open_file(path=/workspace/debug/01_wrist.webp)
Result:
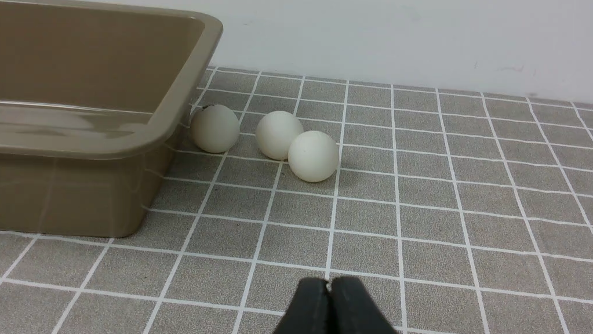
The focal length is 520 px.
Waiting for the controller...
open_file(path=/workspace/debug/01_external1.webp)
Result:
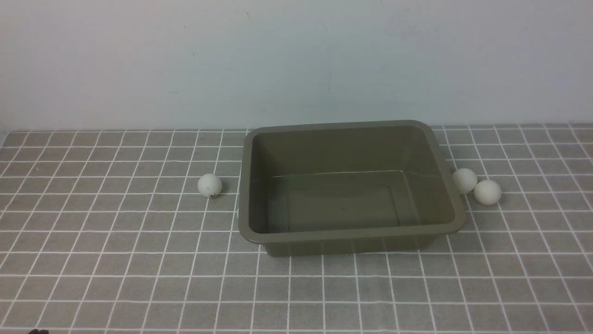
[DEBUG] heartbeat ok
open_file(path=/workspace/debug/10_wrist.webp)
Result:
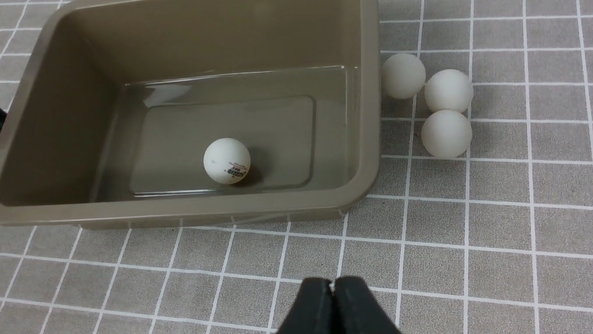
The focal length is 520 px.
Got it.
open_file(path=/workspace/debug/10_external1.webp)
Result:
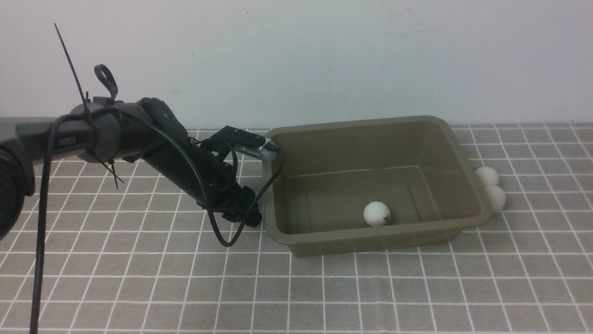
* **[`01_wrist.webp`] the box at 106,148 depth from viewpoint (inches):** 11.0
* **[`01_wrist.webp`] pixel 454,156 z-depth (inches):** 18.2
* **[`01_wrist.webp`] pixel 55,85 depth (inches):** 19.0
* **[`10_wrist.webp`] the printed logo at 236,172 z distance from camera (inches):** 17.8
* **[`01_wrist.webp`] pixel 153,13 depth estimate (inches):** 17.7
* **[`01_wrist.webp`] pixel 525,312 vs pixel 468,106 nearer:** pixel 525,312
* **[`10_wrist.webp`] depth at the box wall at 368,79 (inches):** 14.6
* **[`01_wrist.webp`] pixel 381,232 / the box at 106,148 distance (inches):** 7.6
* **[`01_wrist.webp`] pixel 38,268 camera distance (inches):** 12.9
